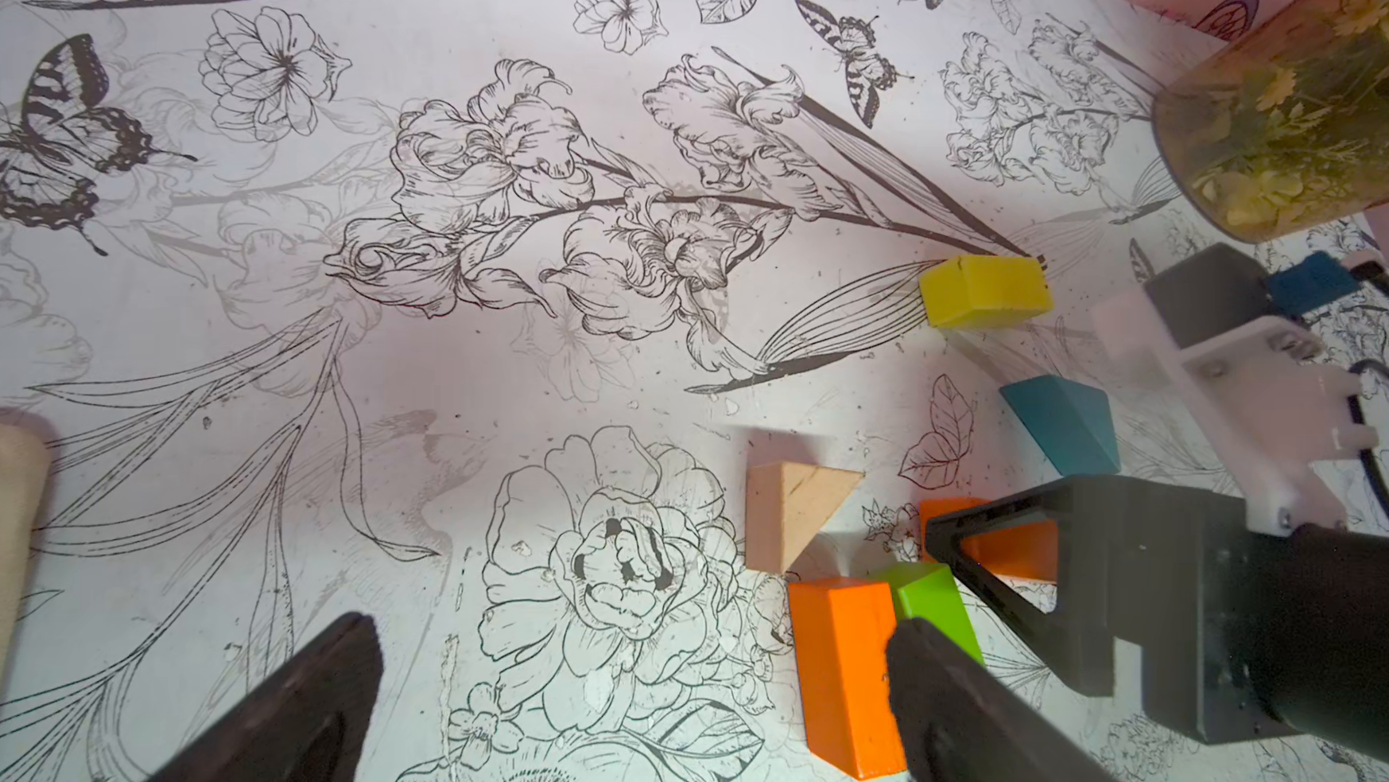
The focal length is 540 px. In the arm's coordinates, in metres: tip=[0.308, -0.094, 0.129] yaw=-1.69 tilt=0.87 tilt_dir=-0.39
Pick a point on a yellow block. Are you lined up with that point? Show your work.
Yellow block: at (984, 291)
Where the gripper would land, going straight down: (540, 602)
Error right in the image ≈ 0.221 m
Error up in the image ≈ 0.139 m
Image right, in the arm's axes = (cos(yaw), sin(yaw)) = (cos(-1.69), sin(-1.69)) = (-0.119, -0.993)
Image up, in the arm's axes = (-sin(yaw), cos(yaw)) = (0.993, -0.119)
Move = error right × image right + error up × image up = 0.221 × (-0.119, -0.993) + 0.139 × (0.993, -0.119) = (0.112, -0.236) m
Goal = tip + move = (0.308, -0.094) + (0.112, -0.236) = (0.420, -0.330) m
Length of the move = √(0.112² + (-0.236)²) = 0.261 m
Lined up (within 0.02 m)? 0.261 ≥ 0.02, so no
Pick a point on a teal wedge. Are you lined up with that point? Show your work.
Teal wedge: at (1065, 425)
Where the gripper would land, going straight down: (540, 602)
Error right in the image ≈ 0.273 m
Error up in the image ≈ 0.078 m
Image right, in the arm's axes = (cos(yaw), sin(yaw)) = (cos(-1.69), sin(-1.69)) = (-0.119, -0.993)
Image up, in the arm's axes = (-sin(yaw), cos(yaw)) = (0.993, -0.119)
Move = error right × image right + error up × image up = 0.273 × (-0.119, -0.993) + 0.078 × (0.993, -0.119) = (0.045, -0.280) m
Goal = tip + move = (0.308, -0.094) + (0.045, -0.280) = (0.353, -0.374) m
Length of the move = √(0.045² + (-0.280)²) = 0.284 m
Lined up (within 0.02 m)? 0.284 ≥ 0.02, so no
